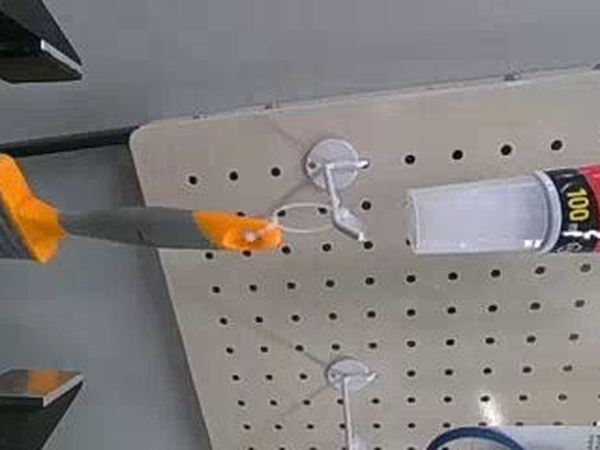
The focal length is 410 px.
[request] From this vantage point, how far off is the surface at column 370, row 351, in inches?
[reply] Roughly 13 in.
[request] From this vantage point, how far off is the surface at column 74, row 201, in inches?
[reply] Roughly 13 in.
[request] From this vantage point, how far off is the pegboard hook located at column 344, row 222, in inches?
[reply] Roughly 7 in.
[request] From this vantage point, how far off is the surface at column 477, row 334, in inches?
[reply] Roughly 12 in.
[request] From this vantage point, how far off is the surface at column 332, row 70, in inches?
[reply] Roughly 11 in.
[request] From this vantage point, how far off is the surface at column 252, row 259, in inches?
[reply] Roughly 12 in.
